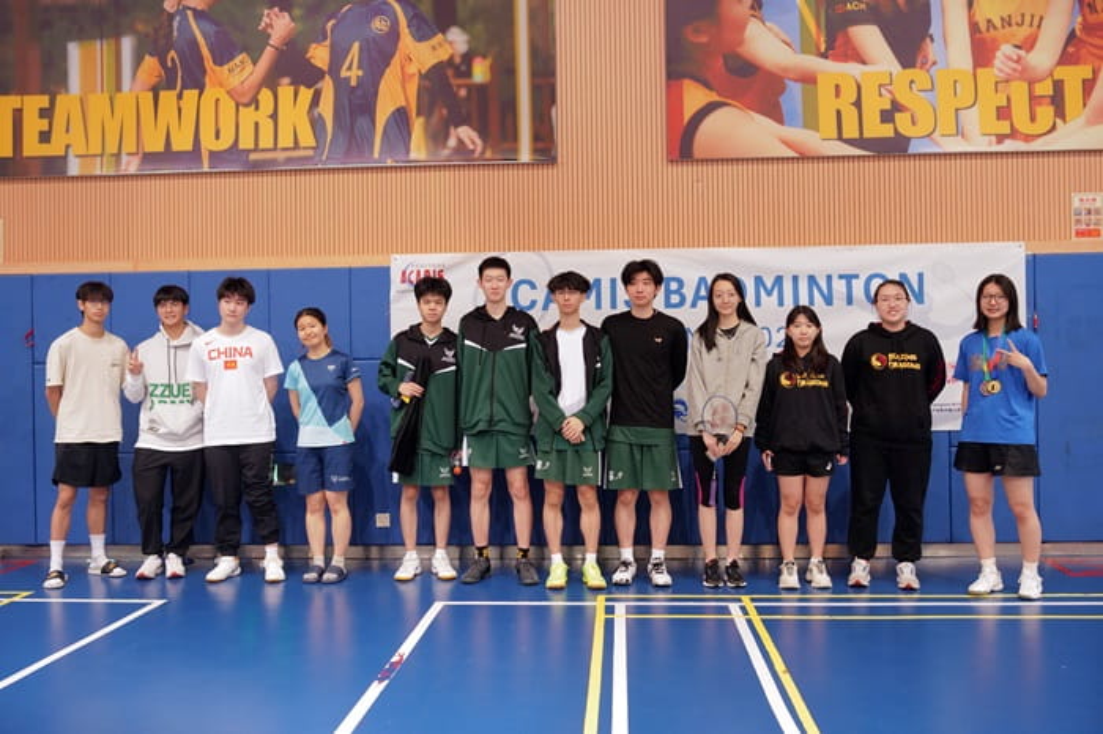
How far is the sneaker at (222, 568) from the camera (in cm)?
641.4
